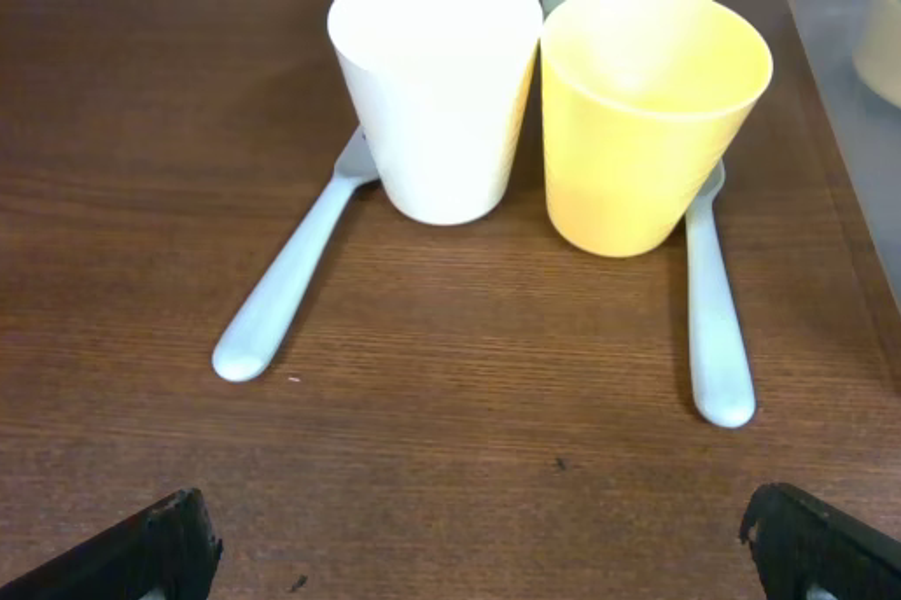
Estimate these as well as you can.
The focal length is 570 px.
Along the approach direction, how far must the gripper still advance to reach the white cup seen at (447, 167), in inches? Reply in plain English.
The white cup seen at (447, 167) lies ahead of the gripper tips, along the gripper axis, by 6.0 in.
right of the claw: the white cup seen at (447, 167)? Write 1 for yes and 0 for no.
0
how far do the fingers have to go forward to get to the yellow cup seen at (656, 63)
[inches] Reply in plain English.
Along the tool axis, the yellow cup seen at (656, 63) sits beyond the tool tip by 6.9 in.
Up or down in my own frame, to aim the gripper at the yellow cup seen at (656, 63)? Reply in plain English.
In gripper coordinates, the vertical direction toward the yellow cup seen at (656, 63) is up.
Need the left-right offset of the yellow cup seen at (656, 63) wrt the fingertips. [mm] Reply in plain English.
The lateral offset of the yellow cup seen at (656, 63) from the gripper fingertips is 66 mm to the right.
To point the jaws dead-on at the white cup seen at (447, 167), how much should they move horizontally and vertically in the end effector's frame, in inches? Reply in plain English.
To line the gripper up with the white cup seen at (447, 167) in its own frame, it should move 0.6 in to the left and 1.1 in up.
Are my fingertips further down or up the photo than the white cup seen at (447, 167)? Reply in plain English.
In the photo, the fingertips appear further down.
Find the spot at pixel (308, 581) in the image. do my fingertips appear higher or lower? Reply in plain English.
The fingertips are higher in the image.
